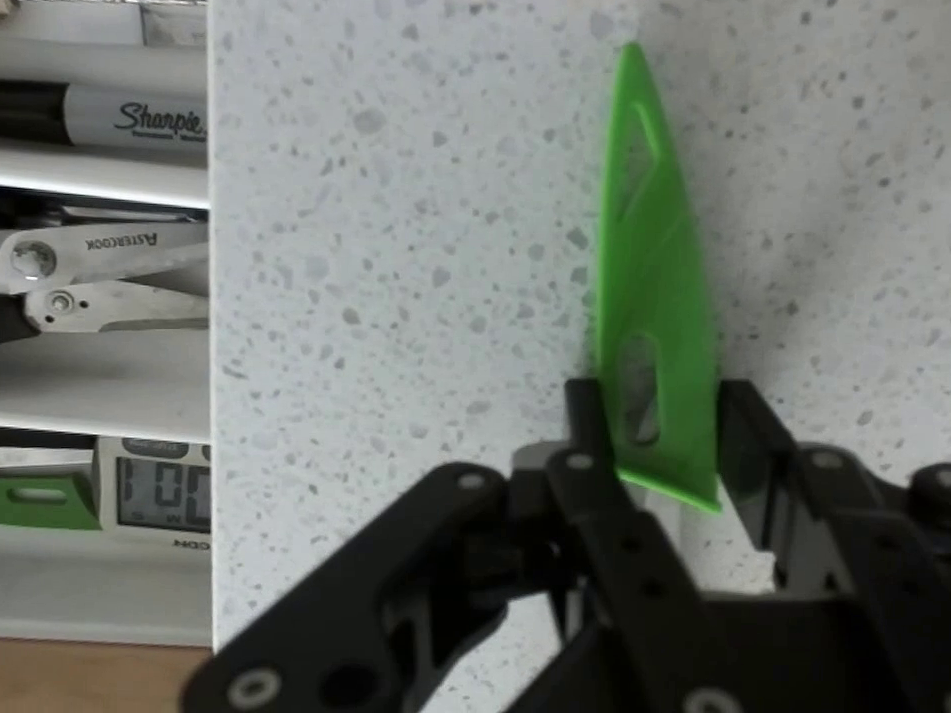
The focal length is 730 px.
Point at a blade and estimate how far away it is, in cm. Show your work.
Location: (105, 251)
Edge pixels: (95, 224), (101, 280)
Size in pixels = sqrt((101 - 95)**2 + (280 - 224)**2) = 56 px
Real size ~ 2.1 cm
Distance = focal length * real size / size in pixels = 730 * 2.1 / 56 = 27.4 cm
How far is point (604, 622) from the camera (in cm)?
8.5
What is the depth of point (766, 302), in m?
0.168
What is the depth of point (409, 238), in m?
0.157
